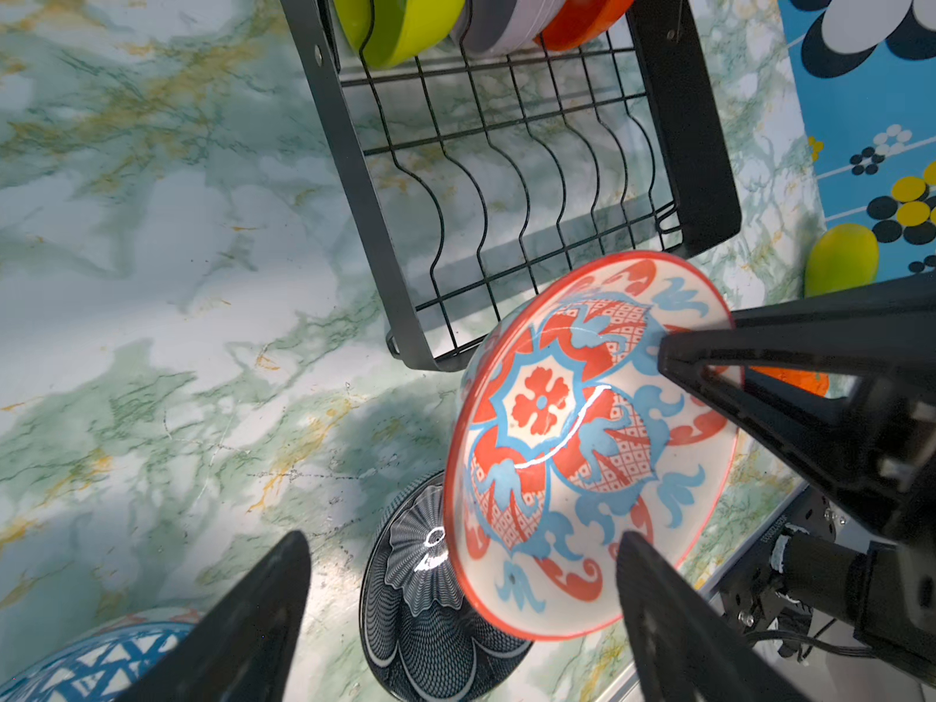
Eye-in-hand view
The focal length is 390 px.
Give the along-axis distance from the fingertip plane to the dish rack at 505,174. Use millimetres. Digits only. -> 251
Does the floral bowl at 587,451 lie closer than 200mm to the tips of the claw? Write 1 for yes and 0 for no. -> 1
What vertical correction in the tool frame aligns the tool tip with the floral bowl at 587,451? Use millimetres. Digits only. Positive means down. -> 35
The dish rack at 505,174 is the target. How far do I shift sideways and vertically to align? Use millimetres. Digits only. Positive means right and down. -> (38, -53)
